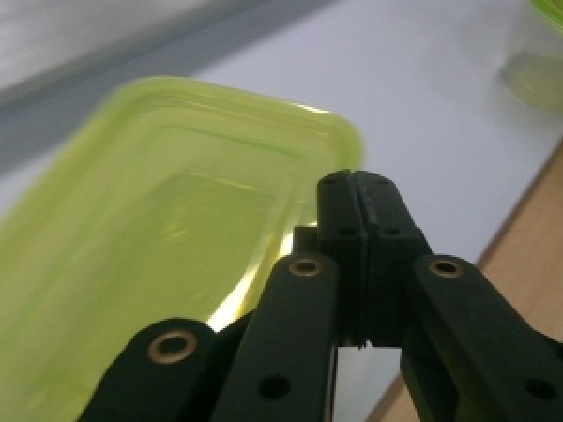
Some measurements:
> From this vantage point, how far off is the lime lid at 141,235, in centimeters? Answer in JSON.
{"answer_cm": 20.5}
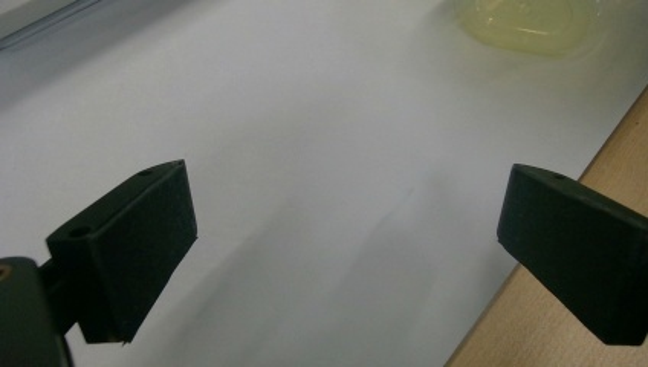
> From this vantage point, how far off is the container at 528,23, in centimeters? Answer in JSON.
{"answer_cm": 17.9}
